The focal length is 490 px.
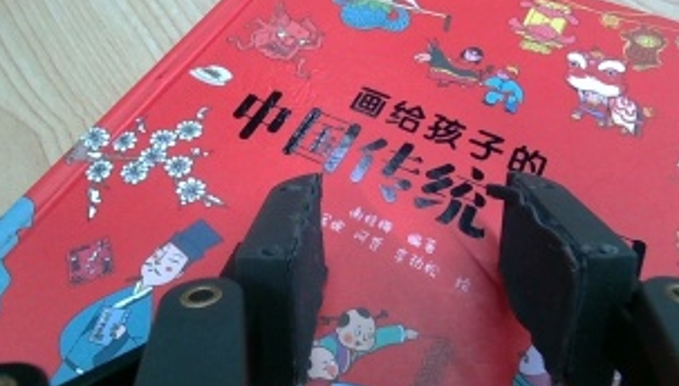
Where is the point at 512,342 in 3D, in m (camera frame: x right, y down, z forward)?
(0.036, 0.031, 0.099)

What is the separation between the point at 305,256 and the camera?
77mm

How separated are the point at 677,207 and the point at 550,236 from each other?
65 millimetres

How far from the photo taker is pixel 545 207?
0.248 ft

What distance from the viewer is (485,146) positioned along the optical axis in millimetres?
125

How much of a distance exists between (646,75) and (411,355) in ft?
0.345

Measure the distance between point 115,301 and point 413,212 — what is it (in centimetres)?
7.0

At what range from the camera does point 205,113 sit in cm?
13.8

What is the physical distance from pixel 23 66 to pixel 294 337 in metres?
0.153

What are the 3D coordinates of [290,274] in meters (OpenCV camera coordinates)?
(-0.007, 0.011, 0.068)

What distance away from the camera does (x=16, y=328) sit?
11.0cm

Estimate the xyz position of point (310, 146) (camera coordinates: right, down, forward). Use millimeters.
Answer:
(-7, -12, 129)

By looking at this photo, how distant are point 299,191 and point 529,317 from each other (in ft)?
0.146

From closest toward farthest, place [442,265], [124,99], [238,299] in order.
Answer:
1. [238,299]
2. [442,265]
3. [124,99]

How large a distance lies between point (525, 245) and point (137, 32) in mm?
152

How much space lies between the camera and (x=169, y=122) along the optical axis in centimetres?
13.7

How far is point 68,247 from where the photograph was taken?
119 mm

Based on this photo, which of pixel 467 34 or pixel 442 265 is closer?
pixel 442 265

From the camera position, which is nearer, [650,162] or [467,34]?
[650,162]

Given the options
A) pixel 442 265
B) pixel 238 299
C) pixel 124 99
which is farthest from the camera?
pixel 124 99

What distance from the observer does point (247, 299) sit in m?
0.069

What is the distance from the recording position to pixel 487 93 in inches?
5.27

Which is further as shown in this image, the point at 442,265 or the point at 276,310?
the point at 442,265
